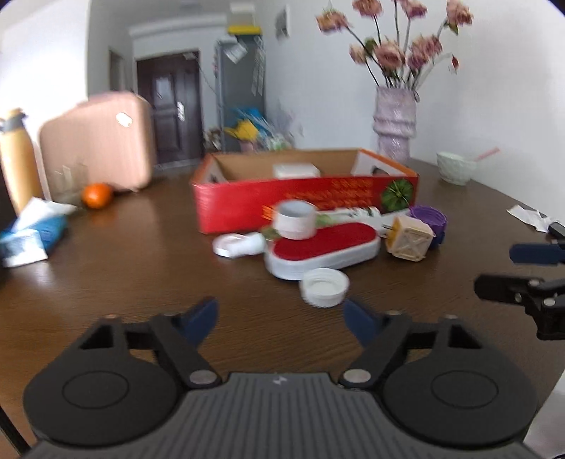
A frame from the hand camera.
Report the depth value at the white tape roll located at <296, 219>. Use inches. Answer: It's about 10.3 inches away.
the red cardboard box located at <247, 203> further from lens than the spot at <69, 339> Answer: Yep
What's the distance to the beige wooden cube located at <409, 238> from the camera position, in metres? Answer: Depth: 0.264 metres.
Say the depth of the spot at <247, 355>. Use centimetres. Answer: 18.0 centimetres.
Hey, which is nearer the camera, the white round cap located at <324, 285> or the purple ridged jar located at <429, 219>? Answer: The white round cap is in front.
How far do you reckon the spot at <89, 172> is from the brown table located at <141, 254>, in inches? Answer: About 14.6 inches apart.
